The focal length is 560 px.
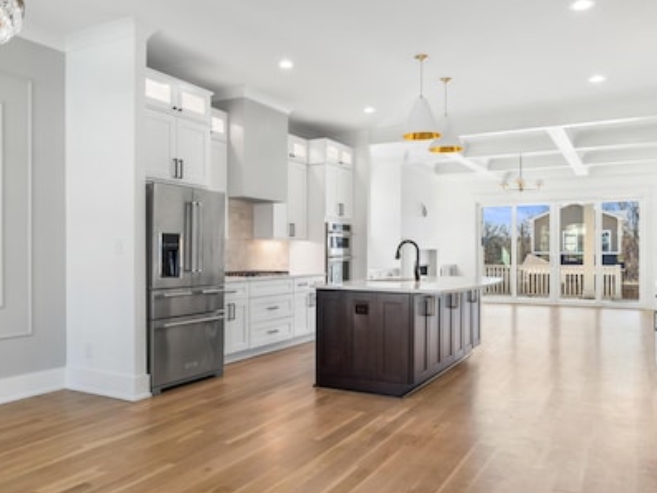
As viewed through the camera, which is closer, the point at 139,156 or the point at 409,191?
the point at 139,156

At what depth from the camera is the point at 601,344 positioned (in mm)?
7012

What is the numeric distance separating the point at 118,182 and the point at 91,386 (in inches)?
67.0

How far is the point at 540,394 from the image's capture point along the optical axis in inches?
180

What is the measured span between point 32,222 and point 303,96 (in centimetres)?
329

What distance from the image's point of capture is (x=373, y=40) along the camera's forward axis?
481 centimetres

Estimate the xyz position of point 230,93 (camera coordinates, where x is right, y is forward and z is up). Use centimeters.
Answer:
(-108, 621, 169)

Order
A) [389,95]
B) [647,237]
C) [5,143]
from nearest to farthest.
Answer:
[5,143] < [389,95] < [647,237]

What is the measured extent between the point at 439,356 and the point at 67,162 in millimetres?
3684

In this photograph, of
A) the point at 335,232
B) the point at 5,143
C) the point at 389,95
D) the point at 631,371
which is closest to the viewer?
the point at 5,143

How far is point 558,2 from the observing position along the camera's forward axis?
162 inches

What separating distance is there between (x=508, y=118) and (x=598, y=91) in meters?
1.11

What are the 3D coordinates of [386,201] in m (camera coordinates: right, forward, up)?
(1.10, 10.69, 0.86)

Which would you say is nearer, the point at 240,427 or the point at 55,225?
the point at 240,427

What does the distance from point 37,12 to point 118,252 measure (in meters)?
1.92

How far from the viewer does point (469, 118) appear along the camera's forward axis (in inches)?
292

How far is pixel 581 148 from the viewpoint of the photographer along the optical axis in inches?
333

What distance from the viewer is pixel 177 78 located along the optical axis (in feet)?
17.7

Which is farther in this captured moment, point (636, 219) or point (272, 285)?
point (636, 219)

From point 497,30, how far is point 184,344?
3712 mm

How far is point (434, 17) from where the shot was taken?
4.34 meters

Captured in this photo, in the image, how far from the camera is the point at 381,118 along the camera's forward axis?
7.59 meters

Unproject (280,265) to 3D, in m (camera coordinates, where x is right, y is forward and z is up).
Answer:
(-0.64, 7.52, -0.26)
